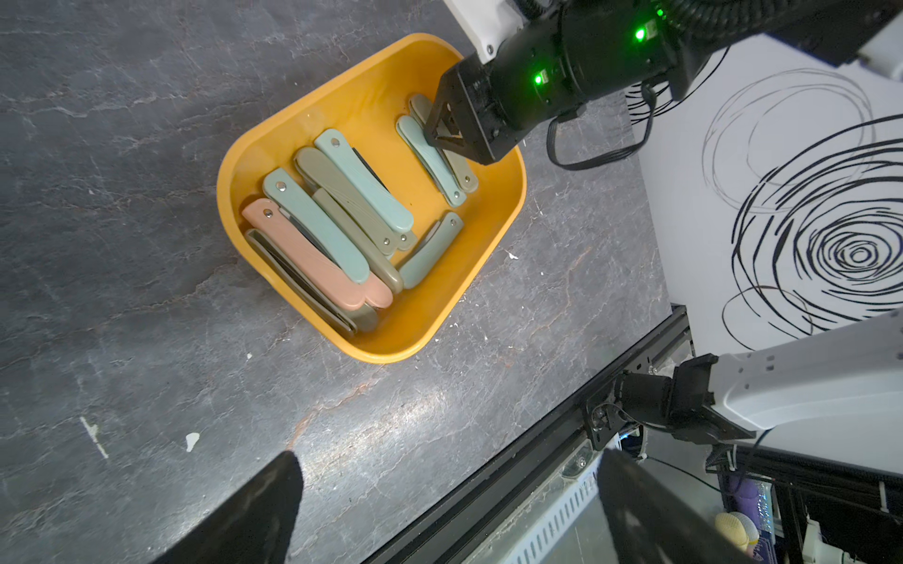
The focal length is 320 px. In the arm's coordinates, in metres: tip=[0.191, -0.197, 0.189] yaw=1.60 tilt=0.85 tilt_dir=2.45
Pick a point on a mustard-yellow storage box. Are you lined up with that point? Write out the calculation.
Mustard-yellow storage box: pixel (493, 230)
Where the gripper would land, going straight down: (306, 384)
Error right in the picture ~ 0.143 m
Error up in the picture ~ 0.122 m
Picture right, in the arm's axes = (cos(yaw), sin(yaw)) = (cos(1.60), sin(1.60)) = (-0.029, 1.000)
Picture up, in the arm's axes = (-sin(yaw), cos(yaw)) = (-1.000, -0.029)
Move = error right * picture right + error up * picture up = 0.143 * (-0.029, 1.000) + 0.122 * (-1.000, -0.029) = (-0.126, 0.139) m
Goal = tip + move = (0.191, -0.197) + (-0.126, 0.139) = (0.065, -0.058) m
Distance to move = sqrt((-0.126)**2 + 0.139**2) = 0.188 m
Lined up (within 0.02 m)? 0.188 >= 0.02, so no
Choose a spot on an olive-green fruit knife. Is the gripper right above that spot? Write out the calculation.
Olive-green fruit knife: pixel (467, 174)
Where the gripper would land, going straight down: (306, 384)
Error right in the picture ~ 0.142 m
Error up in the picture ~ 0.187 m
Picture right, in the arm's axes = (cos(yaw), sin(yaw)) = (cos(1.60), sin(1.60)) = (-0.029, 1.000)
Picture up, in the arm's axes = (-sin(yaw), cos(yaw)) = (-1.000, -0.029)
Move = error right * picture right + error up * picture up = 0.142 * (-0.029, 1.000) + 0.187 * (-1.000, -0.029) = (-0.191, 0.137) m
Goal = tip + move = (0.191, -0.197) + (-0.191, 0.137) = (0.000, -0.060) m
Distance to move = sqrt((-0.191)**2 + 0.137**2) = 0.235 m
Lined up (within 0.02 m)? 0.235 >= 0.02, so no
